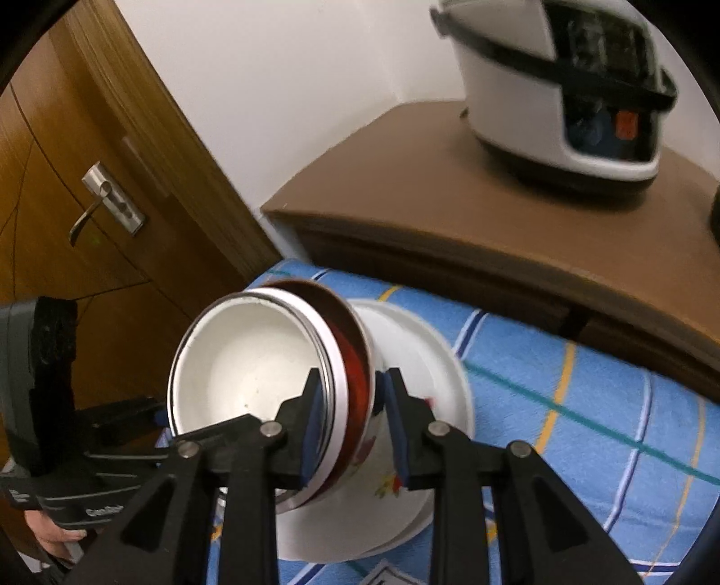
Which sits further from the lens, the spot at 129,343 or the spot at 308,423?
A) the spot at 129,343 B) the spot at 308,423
A
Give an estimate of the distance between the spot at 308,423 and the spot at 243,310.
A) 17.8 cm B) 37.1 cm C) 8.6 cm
C
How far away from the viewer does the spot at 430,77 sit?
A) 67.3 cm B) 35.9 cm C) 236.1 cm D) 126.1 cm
B
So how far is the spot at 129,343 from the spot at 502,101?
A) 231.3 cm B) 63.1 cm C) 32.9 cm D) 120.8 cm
B
